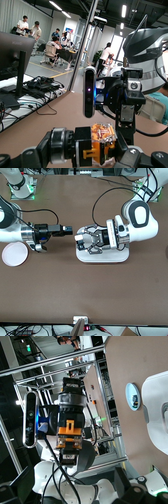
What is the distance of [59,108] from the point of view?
1.020 meters

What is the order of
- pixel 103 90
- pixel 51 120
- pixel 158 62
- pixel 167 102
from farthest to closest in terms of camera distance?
pixel 167 102 → pixel 51 120 → pixel 158 62 → pixel 103 90

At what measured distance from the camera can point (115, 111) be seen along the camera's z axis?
0.327 m

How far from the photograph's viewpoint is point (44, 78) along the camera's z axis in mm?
1363

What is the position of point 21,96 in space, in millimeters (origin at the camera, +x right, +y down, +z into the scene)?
(-457, 92, 1030)

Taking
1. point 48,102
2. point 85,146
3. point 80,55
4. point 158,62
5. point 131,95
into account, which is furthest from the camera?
point 80,55

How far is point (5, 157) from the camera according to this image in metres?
0.107

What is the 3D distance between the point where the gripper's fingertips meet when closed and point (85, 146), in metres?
0.045

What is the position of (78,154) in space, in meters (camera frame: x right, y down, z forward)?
(-0.004, 0.063, 0.119)

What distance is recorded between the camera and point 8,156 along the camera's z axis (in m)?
0.111

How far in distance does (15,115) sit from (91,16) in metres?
1.007

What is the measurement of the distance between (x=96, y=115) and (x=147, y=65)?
0.772 m

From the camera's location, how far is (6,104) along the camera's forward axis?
85.3 cm

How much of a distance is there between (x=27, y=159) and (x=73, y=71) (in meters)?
1.297

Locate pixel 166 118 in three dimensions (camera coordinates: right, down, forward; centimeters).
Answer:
(106.2, 44.9, 166.3)

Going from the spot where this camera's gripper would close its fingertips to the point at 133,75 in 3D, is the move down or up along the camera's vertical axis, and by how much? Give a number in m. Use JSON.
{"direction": "up", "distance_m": 0.084}

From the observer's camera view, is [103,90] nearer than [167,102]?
Yes

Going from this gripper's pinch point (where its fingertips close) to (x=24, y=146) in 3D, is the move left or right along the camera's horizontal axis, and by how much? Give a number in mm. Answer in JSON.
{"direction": "left", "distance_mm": 262}

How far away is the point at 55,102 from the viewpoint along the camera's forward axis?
43.85 inches

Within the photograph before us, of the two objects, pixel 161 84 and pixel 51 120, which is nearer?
pixel 161 84

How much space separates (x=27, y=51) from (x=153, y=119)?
5.344 ft

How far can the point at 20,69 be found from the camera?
0.992 meters

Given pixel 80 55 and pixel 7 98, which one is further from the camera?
pixel 80 55

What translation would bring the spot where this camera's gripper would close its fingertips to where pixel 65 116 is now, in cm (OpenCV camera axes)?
(-12.6, 16.1, 77.6)

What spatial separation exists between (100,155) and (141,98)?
0.176 meters

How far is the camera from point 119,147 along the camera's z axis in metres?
0.119

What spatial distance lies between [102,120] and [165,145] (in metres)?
0.483
